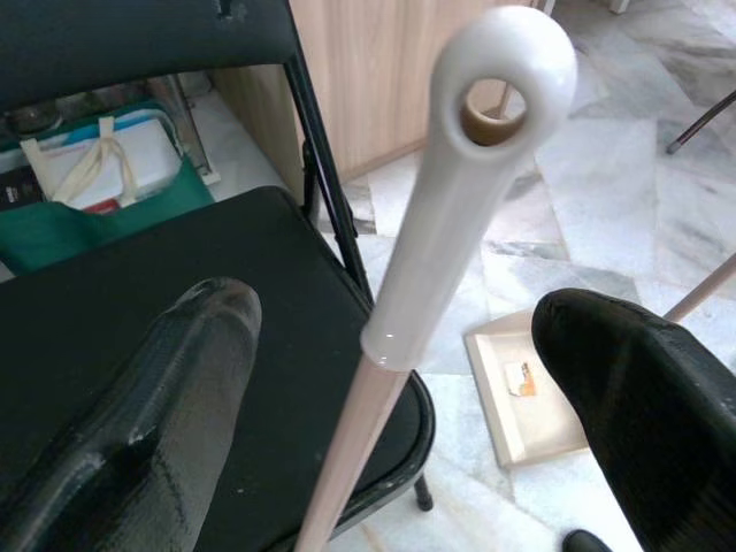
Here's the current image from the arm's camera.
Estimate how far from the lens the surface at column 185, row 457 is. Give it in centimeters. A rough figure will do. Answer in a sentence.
The surface at column 185, row 457 sits 7 cm from the camera.

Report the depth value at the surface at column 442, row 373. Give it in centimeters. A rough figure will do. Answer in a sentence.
The surface at column 442, row 373 is at a depth of 87 cm.

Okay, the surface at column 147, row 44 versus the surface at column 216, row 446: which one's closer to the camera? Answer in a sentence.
For the surface at column 147, row 44 versus the surface at column 216, row 446, closer to the camera is the surface at column 216, row 446.

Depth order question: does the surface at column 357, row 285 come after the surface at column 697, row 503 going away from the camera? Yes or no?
Yes.

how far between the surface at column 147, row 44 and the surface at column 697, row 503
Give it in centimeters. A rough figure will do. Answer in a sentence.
From the surface at column 147, row 44 to the surface at column 697, row 503 it is 44 cm.

